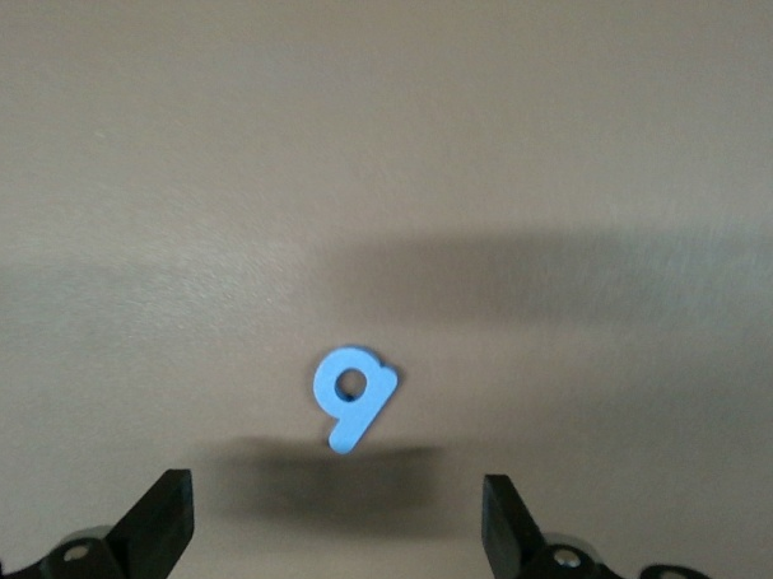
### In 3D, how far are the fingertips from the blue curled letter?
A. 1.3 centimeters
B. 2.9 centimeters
B

